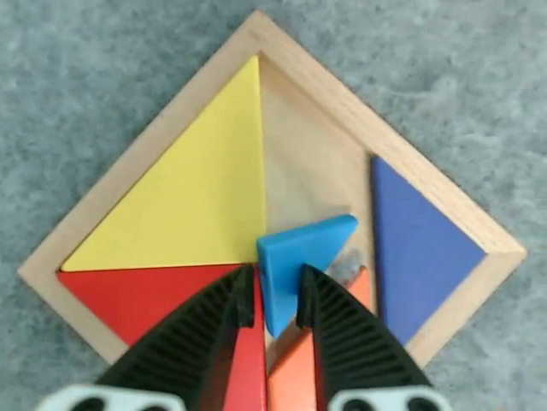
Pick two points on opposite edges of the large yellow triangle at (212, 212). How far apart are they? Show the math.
True size: about 4.5 cm
Edge pixels: (156, 161), (256, 252)
Size in pixels = sqrt((256 - 156)^2 + (252 - 161)^2) = 135 px
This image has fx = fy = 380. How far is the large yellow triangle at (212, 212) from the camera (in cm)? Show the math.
Depth = focal length * true size / size in pixels = 380 * 4.5 / 135 = 12.7 cm
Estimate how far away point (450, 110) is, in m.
0.14
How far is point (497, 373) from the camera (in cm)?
13.3
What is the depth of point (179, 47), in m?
0.14
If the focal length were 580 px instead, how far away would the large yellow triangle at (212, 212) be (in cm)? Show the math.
Depth = focal length * true size / size in pixels = 580 * 4.5 / 135 = 19.3 cm
